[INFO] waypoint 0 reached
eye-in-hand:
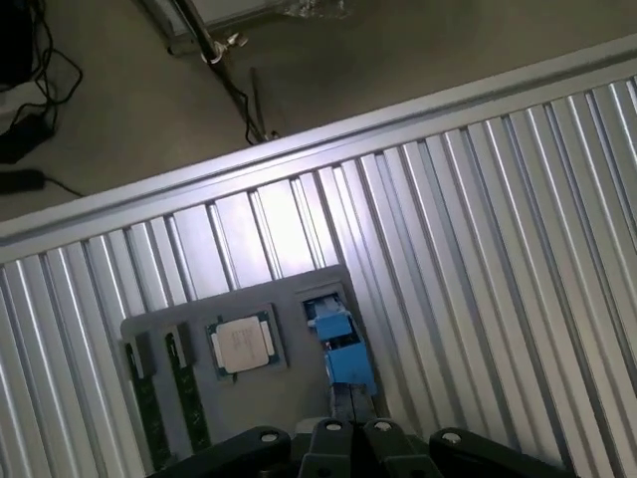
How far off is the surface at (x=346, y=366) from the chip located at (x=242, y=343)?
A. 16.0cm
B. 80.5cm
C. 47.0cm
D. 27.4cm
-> A
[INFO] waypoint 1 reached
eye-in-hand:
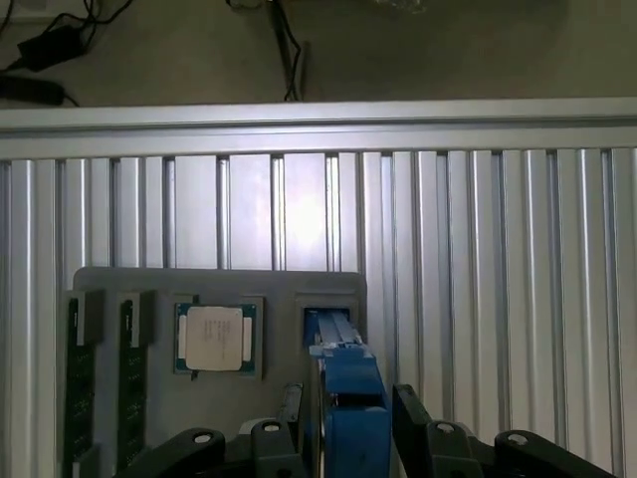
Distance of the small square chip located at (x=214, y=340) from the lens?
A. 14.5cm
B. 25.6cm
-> B
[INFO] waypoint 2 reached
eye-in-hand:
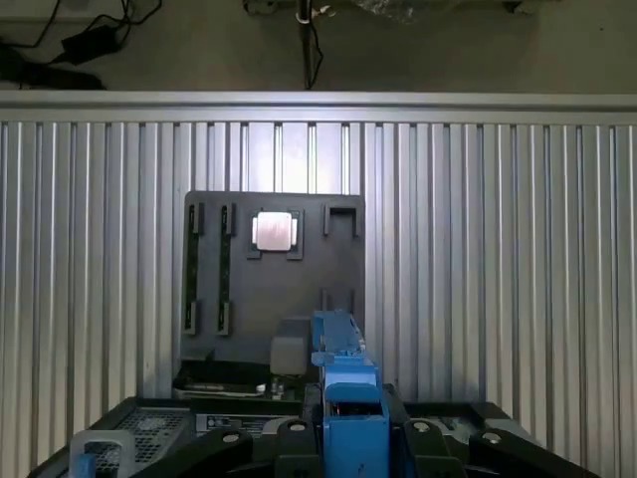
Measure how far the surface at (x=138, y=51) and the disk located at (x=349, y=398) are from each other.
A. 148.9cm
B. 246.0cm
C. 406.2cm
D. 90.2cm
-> A
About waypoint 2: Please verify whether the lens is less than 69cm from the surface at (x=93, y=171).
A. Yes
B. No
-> A
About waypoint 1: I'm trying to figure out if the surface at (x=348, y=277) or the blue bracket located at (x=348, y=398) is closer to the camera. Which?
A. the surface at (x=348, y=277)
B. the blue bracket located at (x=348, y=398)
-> B
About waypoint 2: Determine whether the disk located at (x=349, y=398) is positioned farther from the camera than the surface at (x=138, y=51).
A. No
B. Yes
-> A
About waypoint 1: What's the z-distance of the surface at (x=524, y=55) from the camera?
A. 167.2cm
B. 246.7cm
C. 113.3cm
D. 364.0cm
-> C
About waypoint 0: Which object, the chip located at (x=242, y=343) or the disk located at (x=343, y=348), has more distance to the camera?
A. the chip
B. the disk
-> A
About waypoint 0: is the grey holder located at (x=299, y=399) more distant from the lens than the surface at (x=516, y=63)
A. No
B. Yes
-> A
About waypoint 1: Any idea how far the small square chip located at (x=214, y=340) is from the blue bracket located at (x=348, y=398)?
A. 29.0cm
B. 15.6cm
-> B
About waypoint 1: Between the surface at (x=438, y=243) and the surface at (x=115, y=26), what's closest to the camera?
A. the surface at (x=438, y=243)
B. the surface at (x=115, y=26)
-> A
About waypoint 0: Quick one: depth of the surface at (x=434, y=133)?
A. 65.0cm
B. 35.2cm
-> B
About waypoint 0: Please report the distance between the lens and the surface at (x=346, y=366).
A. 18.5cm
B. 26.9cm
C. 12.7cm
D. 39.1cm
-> A
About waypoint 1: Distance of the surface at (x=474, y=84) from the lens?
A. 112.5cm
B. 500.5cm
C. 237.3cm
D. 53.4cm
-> A
